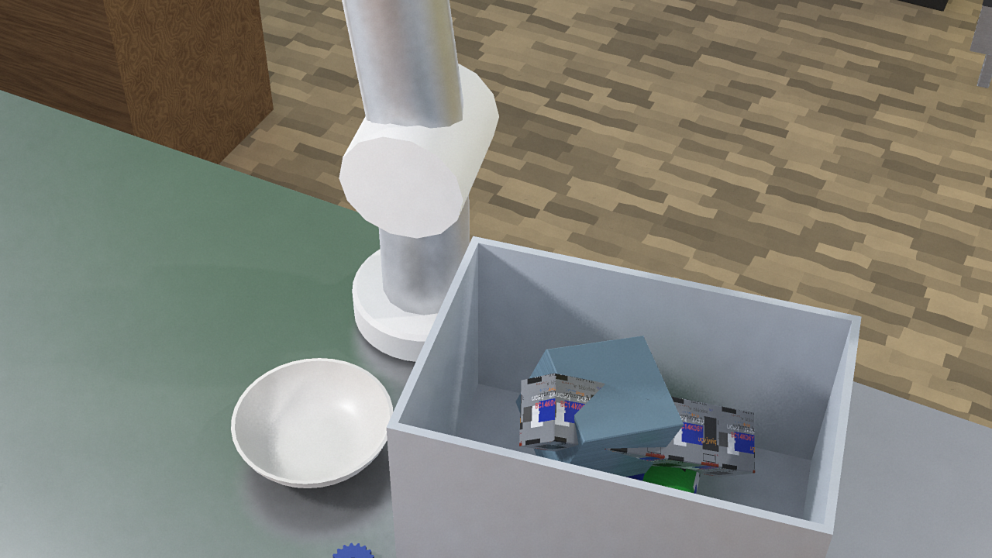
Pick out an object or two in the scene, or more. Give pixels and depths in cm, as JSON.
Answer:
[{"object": "box", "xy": [615, 406], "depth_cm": 91.9}]

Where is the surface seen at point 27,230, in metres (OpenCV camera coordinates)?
(-0.456, -0.047, 1.275)

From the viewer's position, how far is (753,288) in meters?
2.40

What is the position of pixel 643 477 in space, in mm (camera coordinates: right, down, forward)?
(111, 148, 982)

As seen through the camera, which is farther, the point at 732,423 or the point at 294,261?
the point at 294,261

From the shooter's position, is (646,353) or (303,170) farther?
(303,170)

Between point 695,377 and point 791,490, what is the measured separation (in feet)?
0.40

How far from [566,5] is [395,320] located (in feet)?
6.73

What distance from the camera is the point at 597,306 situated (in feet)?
3.38

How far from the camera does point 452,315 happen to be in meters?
0.98

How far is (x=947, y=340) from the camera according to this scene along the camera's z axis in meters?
2.32

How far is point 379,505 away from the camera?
1048 millimetres

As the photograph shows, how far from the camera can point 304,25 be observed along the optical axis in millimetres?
2997

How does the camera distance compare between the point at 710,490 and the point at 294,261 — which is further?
the point at 294,261

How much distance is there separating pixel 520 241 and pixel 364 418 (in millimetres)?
1412

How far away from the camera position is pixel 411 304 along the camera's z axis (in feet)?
3.76

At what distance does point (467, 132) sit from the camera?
103.6 centimetres

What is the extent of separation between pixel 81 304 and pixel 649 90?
1.83 meters
